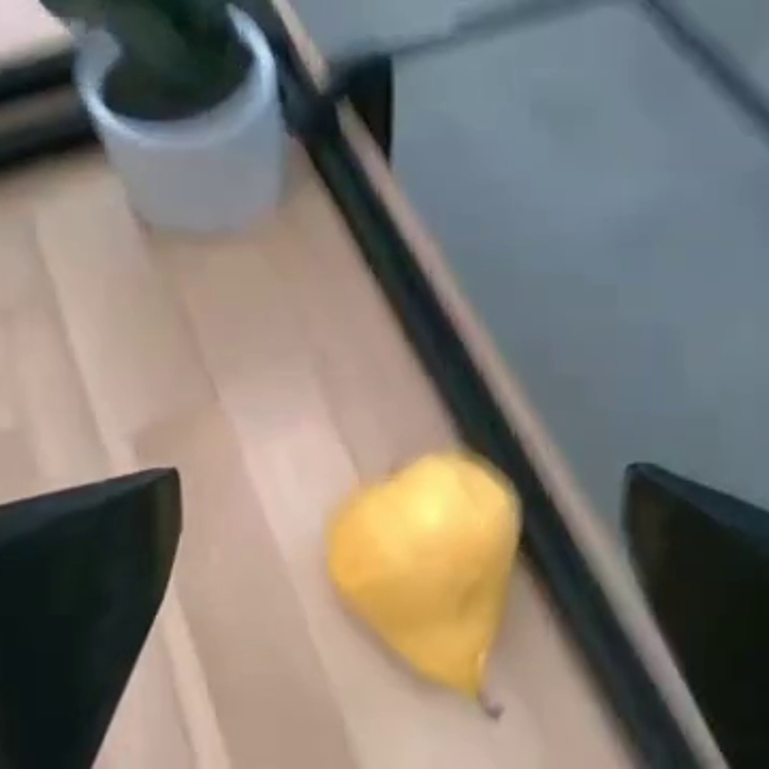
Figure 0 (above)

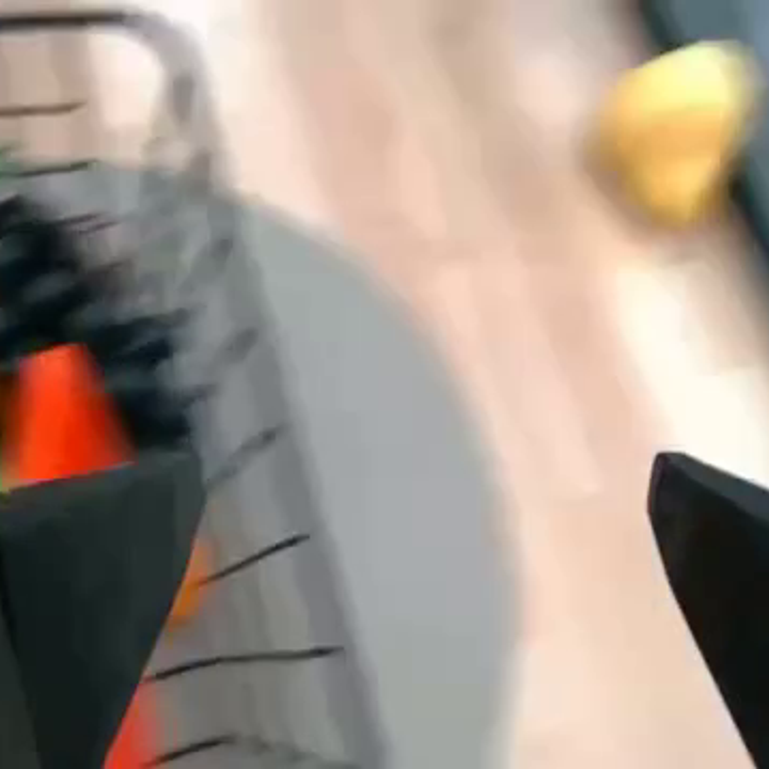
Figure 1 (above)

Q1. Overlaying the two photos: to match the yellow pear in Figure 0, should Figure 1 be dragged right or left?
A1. left

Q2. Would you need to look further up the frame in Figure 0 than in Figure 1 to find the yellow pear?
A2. no

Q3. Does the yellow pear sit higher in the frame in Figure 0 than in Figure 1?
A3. no

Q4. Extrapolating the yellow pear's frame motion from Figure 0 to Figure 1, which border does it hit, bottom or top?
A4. top

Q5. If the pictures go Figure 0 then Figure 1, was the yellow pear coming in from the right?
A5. no

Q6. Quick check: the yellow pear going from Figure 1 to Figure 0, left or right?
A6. left

